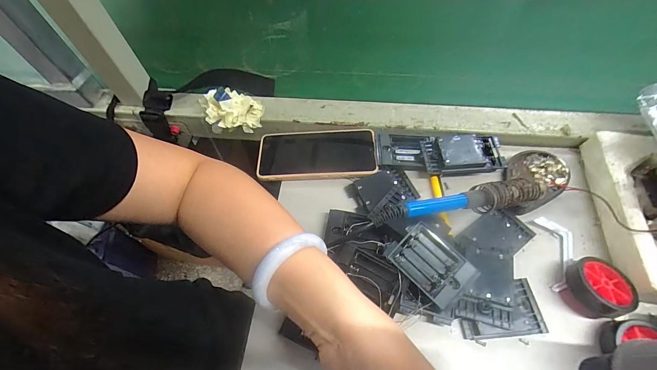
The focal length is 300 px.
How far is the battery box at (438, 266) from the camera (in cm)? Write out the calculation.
Edge pixels: (403, 237), (462, 292)
Physical size parallel to the image plane ≈ 8.4 cm
Size in pixels = √((462 - 403)² + (292 - 237)²) = 81 px
Distance = focal length × physical size / size in pixels = 300 × 8.4 / 81 = 31.1 cm
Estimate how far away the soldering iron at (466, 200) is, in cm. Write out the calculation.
Edge pixels: (372, 223), (542, 185)
Physical size parallel to the image plane ≈ 16.8 cm
Size in pixels = √((542 - 372)² + (223 - 185)²) = 174 px
Distance = focal length × physical size / size in pixels = 300 × 16.8 / 174 = 29.0 cm
